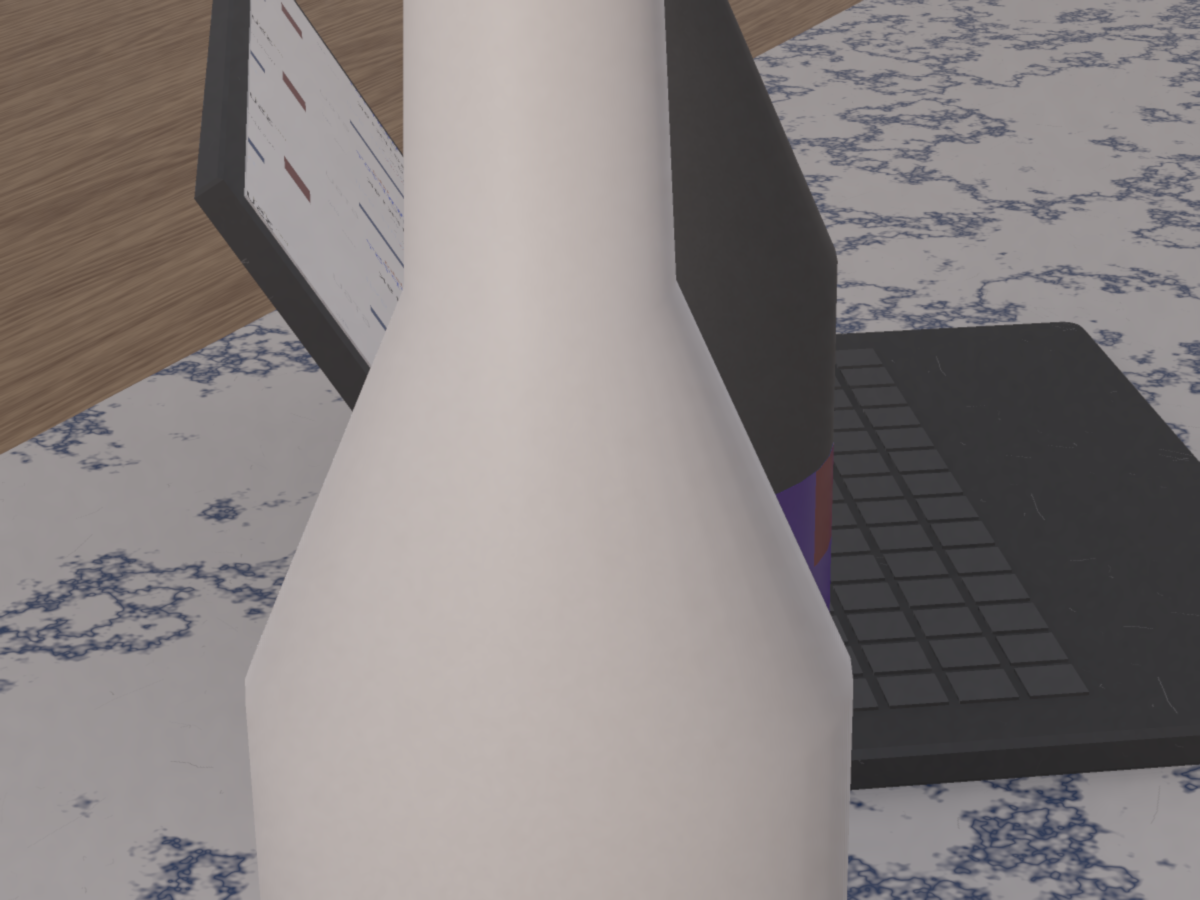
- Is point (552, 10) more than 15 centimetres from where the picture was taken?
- yes
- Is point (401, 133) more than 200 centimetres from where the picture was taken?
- yes
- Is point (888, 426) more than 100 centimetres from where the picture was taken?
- no
